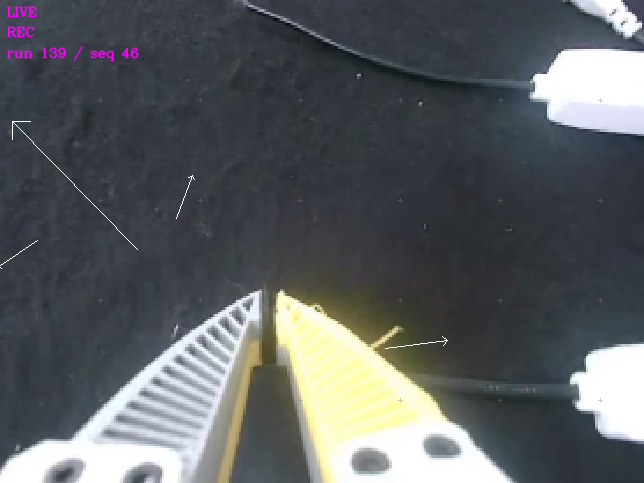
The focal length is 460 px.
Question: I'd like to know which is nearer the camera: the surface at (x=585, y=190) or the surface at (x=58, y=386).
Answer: I'd say the surface at (x=58, y=386).

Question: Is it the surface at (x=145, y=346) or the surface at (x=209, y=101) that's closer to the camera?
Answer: That's the surface at (x=145, y=346).

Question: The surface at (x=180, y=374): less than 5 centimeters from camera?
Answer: no

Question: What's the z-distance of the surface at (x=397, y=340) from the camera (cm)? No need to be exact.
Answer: 16 centimeters.

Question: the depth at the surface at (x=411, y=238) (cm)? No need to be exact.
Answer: It's about 17 centimeters away.

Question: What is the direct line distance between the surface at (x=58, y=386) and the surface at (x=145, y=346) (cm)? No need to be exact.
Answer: They're about 3 centimeters apart.

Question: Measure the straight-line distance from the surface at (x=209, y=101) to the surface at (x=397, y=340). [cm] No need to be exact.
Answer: 12 centimeters or so.

